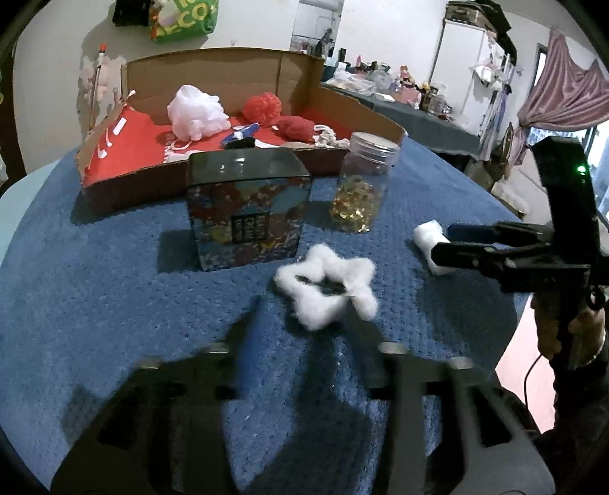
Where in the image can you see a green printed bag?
(182, 19)

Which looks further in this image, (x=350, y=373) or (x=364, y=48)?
(x=364, y=48)

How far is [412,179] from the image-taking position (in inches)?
12.23

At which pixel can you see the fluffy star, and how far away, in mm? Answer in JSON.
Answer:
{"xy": [327, 286], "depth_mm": 147}

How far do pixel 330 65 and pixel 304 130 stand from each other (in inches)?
43.89

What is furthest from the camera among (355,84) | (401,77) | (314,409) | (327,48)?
(327,48)

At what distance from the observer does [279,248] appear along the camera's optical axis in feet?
0.504

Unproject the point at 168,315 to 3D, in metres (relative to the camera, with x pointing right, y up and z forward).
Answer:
(-0.077, -0.041, 0.115)

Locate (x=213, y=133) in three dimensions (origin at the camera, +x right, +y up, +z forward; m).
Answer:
(-0.124, 0.153, 0.286)

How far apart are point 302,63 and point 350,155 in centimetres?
33.2

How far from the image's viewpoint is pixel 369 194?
6.80 inches

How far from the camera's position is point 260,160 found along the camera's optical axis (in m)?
0.126

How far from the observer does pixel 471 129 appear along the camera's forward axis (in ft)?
3.894

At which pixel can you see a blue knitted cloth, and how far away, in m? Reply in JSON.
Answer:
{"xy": [113, 289], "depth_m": 0.115}

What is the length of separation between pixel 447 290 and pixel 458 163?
1.742 meters

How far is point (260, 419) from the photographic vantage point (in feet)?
0.279

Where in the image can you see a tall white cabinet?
(464, 57)

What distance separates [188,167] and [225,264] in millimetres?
66

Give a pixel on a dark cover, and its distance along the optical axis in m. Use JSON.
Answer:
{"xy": [430, 118], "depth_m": 0.987}

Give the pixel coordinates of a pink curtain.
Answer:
(563, 91)

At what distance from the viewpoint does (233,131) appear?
1.039 ft

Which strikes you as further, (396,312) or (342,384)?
(396,312)

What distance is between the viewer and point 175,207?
0.591 ft
